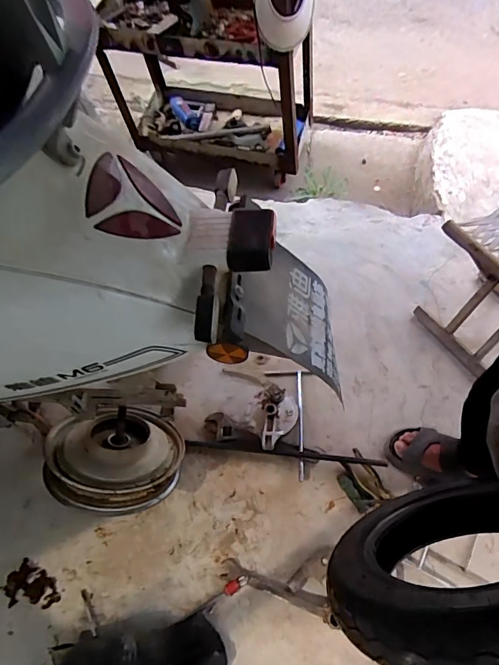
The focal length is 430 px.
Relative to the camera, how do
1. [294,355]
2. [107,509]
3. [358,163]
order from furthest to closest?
[358,163] > [107,509] > [294,355]

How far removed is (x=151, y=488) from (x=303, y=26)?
1.318 meters

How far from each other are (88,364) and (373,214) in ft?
3.493

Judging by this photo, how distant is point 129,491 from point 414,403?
65.9 centimetres

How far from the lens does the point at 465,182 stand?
1.448 meters

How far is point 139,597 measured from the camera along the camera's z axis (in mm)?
854

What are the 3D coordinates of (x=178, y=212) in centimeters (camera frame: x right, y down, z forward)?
(-8.4, -14.9, 60.2)

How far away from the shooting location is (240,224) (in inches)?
22.83

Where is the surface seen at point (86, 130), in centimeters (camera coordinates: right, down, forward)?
(-18.0, -22.7, 56.7)

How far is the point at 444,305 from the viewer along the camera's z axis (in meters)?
1.134

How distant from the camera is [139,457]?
0.872 meters

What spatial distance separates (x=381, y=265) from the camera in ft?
4.041

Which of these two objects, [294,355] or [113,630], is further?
[113,630]

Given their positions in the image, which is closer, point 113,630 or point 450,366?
point 113,630

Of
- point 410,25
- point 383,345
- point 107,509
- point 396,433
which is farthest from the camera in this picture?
point 410,25

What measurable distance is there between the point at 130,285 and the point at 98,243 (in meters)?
0.056

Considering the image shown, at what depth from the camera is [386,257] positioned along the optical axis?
1.249 metres

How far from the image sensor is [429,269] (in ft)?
3.926

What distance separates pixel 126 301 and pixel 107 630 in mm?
710

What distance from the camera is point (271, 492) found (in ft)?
3.021

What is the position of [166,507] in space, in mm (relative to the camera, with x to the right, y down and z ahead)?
(-176, 400, 950)

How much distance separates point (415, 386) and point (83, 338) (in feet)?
2.511

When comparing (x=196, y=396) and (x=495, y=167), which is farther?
(x=495, y=167)
